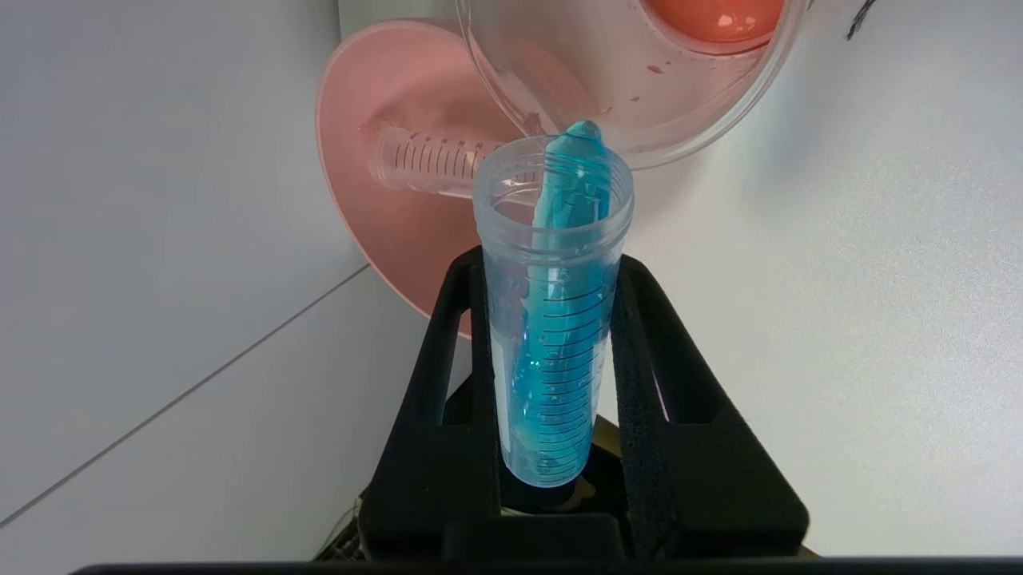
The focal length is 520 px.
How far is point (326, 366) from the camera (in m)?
0.479
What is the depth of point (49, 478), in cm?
28.8
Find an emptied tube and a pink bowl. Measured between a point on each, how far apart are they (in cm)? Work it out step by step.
Emptied tube: pixel (424, 162), depth ≈ 24.7 cm
Pink bowl: pixel (403, 82), depth ≈ 24.2 cm
Offset across the image ≈ 3.8 cm
Depth offset = 24.7 - 24.2 = 0.5 cm
Total distance = √(offset across the image² + depth offset²) = √(3.8² + 0.5²) = 3.8 cm
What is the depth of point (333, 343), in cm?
47.1
